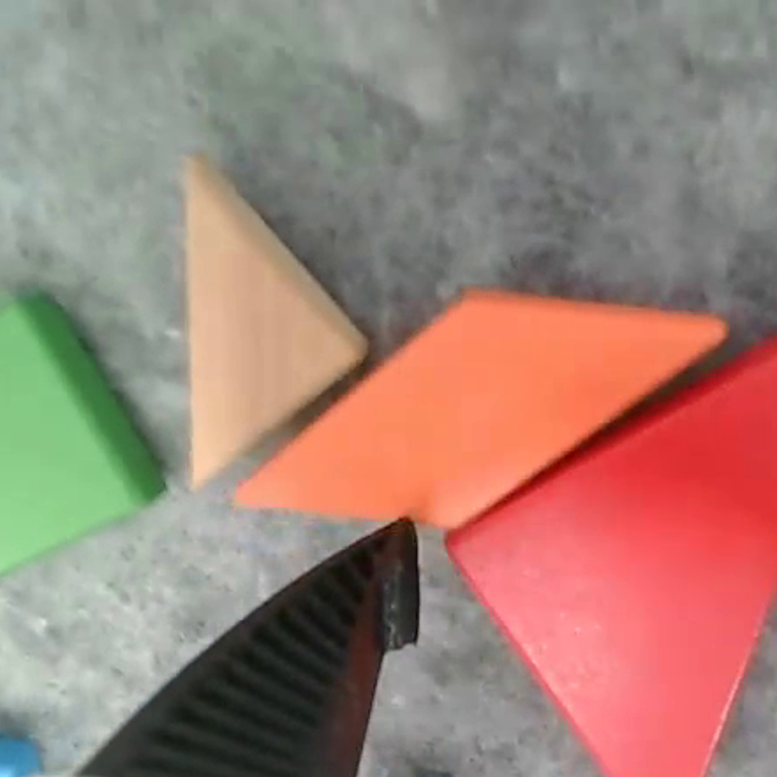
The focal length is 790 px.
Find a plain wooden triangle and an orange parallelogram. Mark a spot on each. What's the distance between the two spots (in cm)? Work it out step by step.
Plain wooden triangle: at (249, 335), depth ≈ 12.3 cm
Orange parallelogram: at (488, 397), depth ≈ 12.2 cm
Gap in the image plane ≈ 3.8 cm
Depth gap = 12.3 - 12.2 = 0.1 cm
Straight-line distance = √(gap in the image plane² + depth gap²) = √(3.8² + 0.1²) = 3.8 cm
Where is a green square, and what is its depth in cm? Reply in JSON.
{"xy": [13, 434], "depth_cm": 12.9}
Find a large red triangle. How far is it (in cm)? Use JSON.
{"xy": [693, 513], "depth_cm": 12.3}
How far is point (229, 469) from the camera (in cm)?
13.6
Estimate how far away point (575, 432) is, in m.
0.122
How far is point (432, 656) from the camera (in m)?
0.142
